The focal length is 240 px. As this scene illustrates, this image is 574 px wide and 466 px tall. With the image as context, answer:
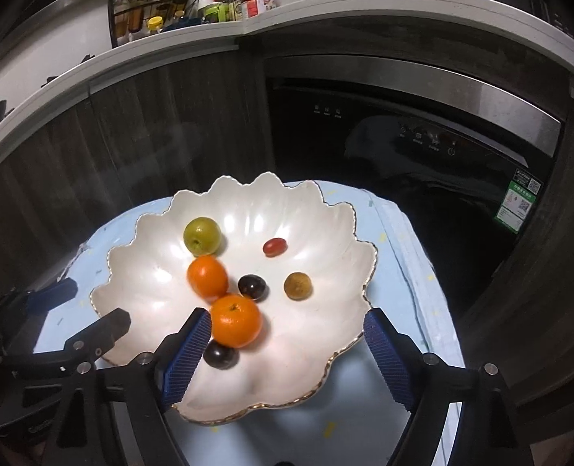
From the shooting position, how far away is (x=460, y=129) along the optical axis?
9.07 inches

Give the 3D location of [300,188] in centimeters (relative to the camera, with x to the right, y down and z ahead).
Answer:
(1.6, -5.3, 27.9)

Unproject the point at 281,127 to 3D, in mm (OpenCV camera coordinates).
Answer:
(-14, -265, 549)

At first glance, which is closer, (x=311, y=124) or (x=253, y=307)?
(x=253, y=307)

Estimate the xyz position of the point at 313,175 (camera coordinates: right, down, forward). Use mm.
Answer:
(64, -139, 554)

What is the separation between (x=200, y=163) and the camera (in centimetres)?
55.8

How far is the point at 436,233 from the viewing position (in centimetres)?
34.8

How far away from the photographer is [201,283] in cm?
20.5

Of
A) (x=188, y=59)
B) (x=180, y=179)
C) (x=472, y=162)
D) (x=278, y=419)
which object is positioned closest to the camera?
(x=278, y=419)

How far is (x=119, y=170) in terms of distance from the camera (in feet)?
1.384

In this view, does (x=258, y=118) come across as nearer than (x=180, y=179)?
No

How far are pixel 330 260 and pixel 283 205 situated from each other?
0.094 m

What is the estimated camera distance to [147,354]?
2.70 inches

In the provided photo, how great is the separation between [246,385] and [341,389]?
0.080 m

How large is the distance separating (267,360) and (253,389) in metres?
0.033

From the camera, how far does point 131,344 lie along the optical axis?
171mm

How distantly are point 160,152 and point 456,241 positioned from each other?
2.058 feet

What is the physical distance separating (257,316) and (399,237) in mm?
199

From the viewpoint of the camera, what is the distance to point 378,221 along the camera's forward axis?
0.987 ft

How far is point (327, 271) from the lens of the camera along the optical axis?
0.237 m

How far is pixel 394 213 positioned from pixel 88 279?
48.4cm

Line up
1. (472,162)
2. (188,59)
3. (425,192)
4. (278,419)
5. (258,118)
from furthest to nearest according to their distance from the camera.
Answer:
(258,118) > (188,59) > (425,192) > (472,162) > (278,419)
